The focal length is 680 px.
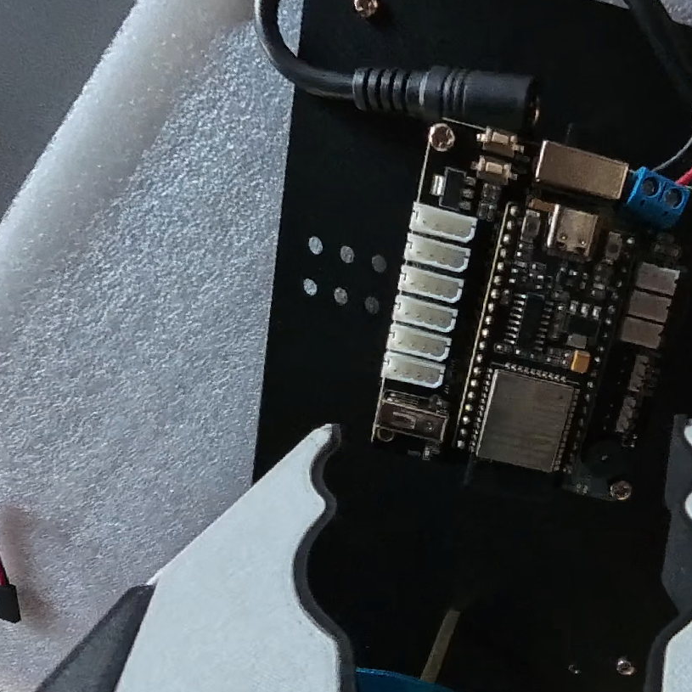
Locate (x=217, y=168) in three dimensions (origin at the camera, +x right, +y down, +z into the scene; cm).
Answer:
(-2.7, -4.0, 19.2)

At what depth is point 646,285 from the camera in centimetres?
13.5

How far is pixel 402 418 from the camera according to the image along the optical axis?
0.14 meters

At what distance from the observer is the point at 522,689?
18.4cm

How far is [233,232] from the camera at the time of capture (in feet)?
0.64

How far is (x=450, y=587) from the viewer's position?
185 millimetres

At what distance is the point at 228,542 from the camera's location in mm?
102

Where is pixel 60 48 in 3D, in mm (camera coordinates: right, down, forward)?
(-63, -66, 204)

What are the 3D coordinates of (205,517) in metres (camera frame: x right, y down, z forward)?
(-0.040, 0.054, 0.216)

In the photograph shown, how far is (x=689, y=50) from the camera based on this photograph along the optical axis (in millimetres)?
141

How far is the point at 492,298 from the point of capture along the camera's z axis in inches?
5.29

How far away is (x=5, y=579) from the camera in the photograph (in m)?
0.24
